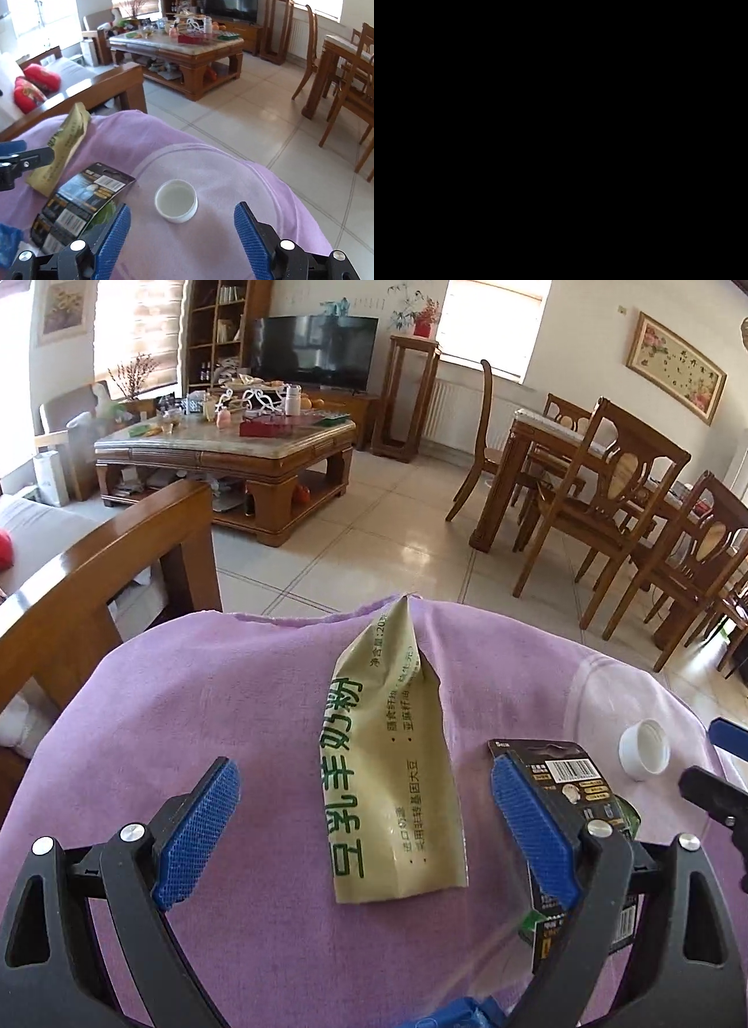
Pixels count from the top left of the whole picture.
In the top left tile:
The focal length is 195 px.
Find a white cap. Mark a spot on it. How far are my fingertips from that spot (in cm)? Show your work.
Where the fingertips would meet: pixel (180, 214), depth ≈ 12.9 cm
White cap: pixel (176, 200), depth ≈ 17.4 cm
Ahead = object depth - fingertip depth = 17.4 - 12.9 = 4.5 cm
Right of the fingertips ≈ -0.4 cm
Down from the fingertips ≈ 0.0 cm
Total distance = √(ahead² + right² + down²) = √(4.5² + (-0.4)² + 0.0²) = 4.5 cm
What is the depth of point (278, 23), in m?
2.105
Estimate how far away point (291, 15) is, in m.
1.832
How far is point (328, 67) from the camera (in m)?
1.070
